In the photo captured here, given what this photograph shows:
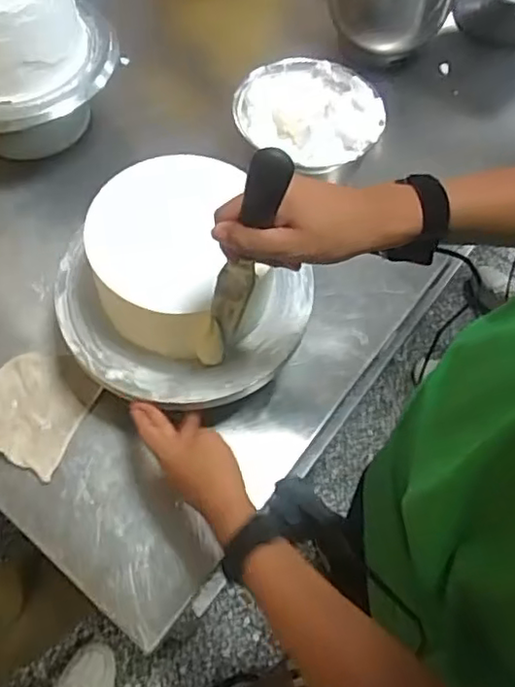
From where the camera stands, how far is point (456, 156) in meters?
1.038

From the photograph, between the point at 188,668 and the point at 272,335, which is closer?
the point at 272,335

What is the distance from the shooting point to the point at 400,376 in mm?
1577

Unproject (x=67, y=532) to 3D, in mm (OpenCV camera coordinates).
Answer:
(-208, 203, 705)

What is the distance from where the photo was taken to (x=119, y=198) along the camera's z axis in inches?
24.70

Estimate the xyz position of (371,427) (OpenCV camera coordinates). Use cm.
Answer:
(28.2, 20.1, 157.0)

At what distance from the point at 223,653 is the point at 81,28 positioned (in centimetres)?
118.4

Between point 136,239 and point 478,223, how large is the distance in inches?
12.56

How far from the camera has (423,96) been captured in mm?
1031

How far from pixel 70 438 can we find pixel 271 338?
0.263 meters

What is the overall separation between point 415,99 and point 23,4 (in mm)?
635

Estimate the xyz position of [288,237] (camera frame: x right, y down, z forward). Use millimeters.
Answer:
(22, -79, 454)

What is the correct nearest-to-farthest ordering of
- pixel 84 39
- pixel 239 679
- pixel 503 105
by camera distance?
1. pixel 84 39
2. pixel 503 105
3. pixel 239 679

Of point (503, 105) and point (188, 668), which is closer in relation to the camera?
point (503, 105)

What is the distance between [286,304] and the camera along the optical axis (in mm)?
701

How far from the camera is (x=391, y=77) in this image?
1.026 m

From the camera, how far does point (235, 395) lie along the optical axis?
0.660 metres

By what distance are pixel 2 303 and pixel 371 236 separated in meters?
0.536

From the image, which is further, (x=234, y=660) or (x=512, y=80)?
(x=234, y=660)

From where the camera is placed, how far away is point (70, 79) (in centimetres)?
79.5

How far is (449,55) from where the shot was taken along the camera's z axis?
105.6 cm

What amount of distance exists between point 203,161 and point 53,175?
0.340 metres

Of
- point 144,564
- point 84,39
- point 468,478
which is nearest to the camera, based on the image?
point 468,478
